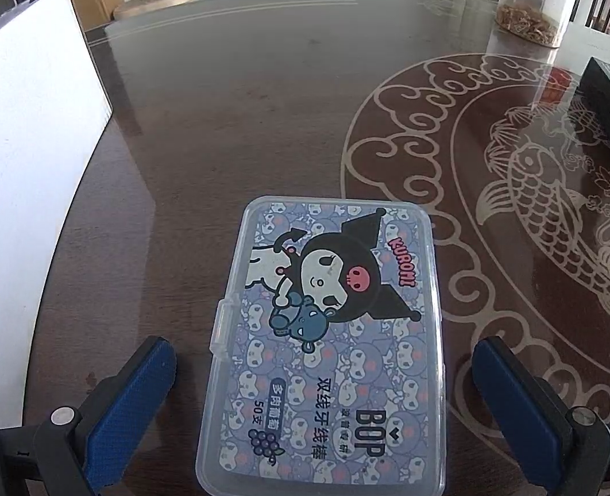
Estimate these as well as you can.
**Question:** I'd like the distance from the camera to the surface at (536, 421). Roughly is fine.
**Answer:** I'd estimate 6cm.

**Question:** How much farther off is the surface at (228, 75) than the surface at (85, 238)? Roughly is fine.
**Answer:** That's about 7cm.

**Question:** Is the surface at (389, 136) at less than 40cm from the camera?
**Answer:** Yes.

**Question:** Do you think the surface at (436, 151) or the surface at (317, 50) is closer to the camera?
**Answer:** The surface at (436, 151) is closer to the camera.

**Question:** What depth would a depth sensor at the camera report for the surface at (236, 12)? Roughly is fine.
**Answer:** The surface at (236, 12) sits about 29cm away.

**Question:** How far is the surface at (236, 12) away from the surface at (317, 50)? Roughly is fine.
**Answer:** That's roughly 14cm.

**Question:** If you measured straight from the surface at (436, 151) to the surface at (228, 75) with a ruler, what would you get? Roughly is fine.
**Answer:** ~14cm

